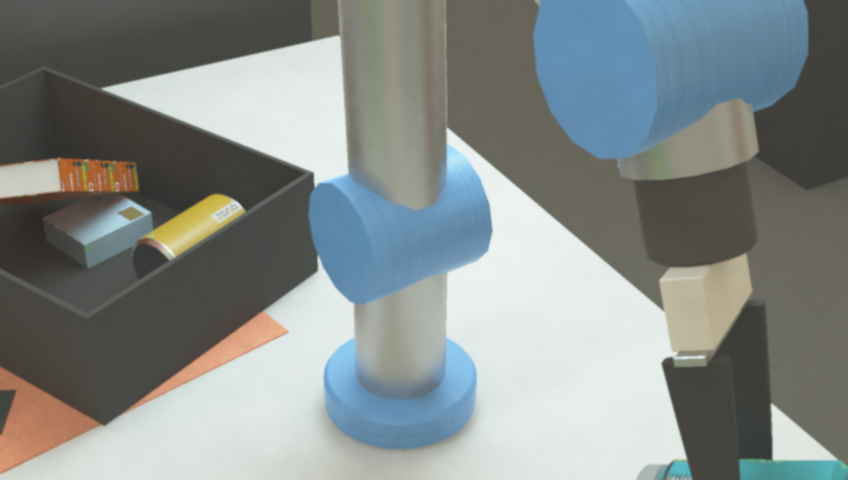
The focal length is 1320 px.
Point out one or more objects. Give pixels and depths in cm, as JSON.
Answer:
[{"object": "book", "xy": [64, 180], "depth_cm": 125.8}]

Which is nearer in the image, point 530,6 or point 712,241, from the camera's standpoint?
point 712,241

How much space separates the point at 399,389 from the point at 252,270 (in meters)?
0.219

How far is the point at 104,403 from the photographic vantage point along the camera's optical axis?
1164 mm

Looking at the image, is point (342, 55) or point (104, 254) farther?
point (104, 254)

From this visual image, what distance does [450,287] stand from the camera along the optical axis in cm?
136.0

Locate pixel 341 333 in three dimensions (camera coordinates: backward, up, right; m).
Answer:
(-1.293, -0.092, -0.081)

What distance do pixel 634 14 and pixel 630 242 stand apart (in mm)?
1890

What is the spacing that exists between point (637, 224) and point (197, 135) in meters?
1.391

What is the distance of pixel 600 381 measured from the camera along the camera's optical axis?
1236 mm

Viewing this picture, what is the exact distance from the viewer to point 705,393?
0.760m

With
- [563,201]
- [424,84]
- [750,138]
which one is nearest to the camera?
[750,138]

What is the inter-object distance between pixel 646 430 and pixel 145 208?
2.046 ft

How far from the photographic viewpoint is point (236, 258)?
4.110 ft

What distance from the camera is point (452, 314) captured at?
132.1 cm

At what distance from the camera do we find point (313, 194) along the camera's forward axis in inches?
42.99

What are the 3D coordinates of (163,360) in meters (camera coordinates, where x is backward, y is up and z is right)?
(-1.213, -0.111, -0.240)

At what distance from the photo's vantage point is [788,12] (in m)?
0.735
